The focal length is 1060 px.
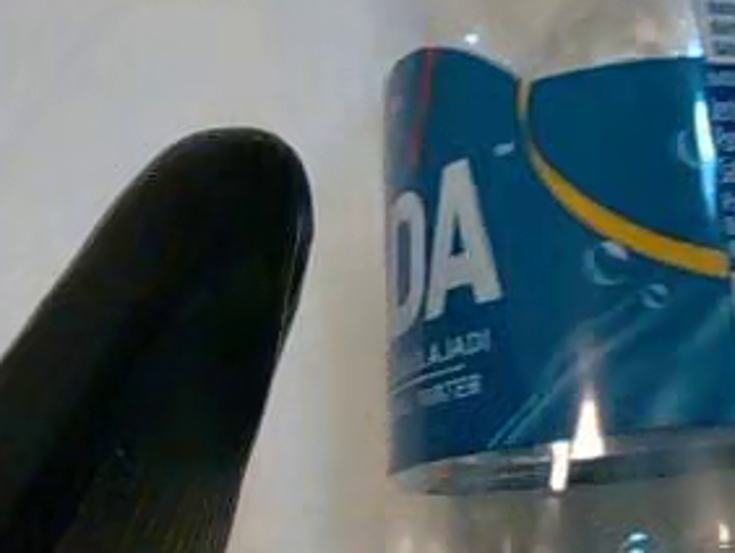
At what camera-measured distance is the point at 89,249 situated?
0.271 ft

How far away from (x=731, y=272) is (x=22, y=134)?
0.515 ft

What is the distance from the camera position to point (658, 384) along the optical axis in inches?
3.41

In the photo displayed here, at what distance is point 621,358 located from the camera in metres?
0.09

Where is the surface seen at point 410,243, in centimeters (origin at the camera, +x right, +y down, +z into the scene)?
(0.4, -0.3, 10.7)

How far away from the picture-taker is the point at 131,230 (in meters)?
0.08

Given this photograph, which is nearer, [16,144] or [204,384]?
[204,384]

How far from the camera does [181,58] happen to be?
0.20m

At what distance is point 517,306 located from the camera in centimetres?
9.3

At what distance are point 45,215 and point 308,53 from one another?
0.177 feet

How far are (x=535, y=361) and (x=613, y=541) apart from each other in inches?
0.63

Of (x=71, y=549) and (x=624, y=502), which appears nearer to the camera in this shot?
(x=71, y=549)

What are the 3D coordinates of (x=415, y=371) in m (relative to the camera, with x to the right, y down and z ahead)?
(0.005, 0.009, 0.103)

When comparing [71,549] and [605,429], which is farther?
[605,429]

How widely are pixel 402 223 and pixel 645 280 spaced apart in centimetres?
2.9

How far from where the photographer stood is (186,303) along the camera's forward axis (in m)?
0.08

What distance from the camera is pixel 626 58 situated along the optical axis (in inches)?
3.76

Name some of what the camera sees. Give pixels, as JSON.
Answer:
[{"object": "clear plastic bottle", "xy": [671, 272]}]
